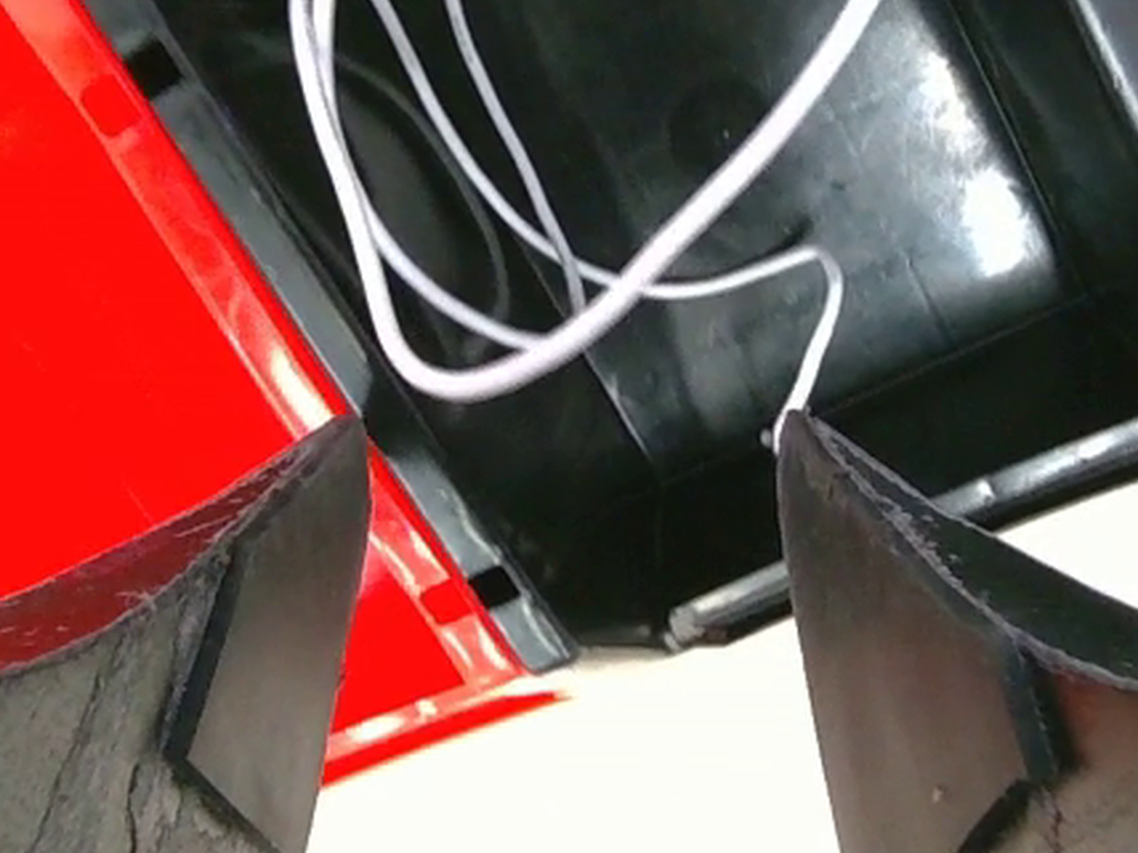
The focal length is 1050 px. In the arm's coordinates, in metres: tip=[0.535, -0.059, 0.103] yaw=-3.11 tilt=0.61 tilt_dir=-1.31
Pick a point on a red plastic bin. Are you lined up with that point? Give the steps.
Red plastic bin: pixel (25, 352)
Where the gripper would land if lowered straight down: (635, 293)
Gap right in the picture ≈ -0.086 m
Gap up in the picture ≈ 0.008 m (as if seen from straight overhead; perspective puts the point's pixel below the landing spot)
Picture right, in the arm's axes = (cos(yaw), sin(yaw)) = (cos(-3.11), sin(-3.11)) = (-1.000, -0.032)
Picture up, in the arm's axes = (-sin(yaw), cos(yaw)) = (0.032, -1.000)
Move = gap right × picture right + gap up × picture up = -0.086 × (-1.000, -0.032) + 0.008 × (0.032, -1.000) = (0.086, -0.005) m
New position = tip + move = (0.535, -0.059) + (0.086, -0.005) = (0.621, -0.064) m
Distance to move = √(0.086² + (-0.005)²) = 0.086 m
Lined up (within 0.02 m)? 0.086 ≥ 0.02, so no
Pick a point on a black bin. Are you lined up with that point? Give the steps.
Black bin: pixel (1017, 179)
Where the gripper would land if lowered straight down: (635, 293)
Gap right in the picture ≈ 0.075 m
Gap up in the picture ≈ 0.028 m
Picture right, in the arm's axes = (cos(yaw), sin(yaw)) = (cos(-3.11), sin(-3.11)) = (-1.000, -0.032)
Picture up, in the arm's axes = (-sin(yaw), cos(yaw)) = (0.032, -1.000)
Move = gap right × picture right + gap up × picture up = 0.075 × (-1.000, -0.032) + 0.028 × (0.032, -1.000) = (-0.074, -0.030) m
New position = tip + move = (0.535, -0.059) + (-0.074, -0.030) = (0.461, -0.089) m
Distance to move = √((-0.074)² + (-0.030)²) = 0.080 m
Lined up (within 0.02 m)? 0.080 ≥ 0.02, so no
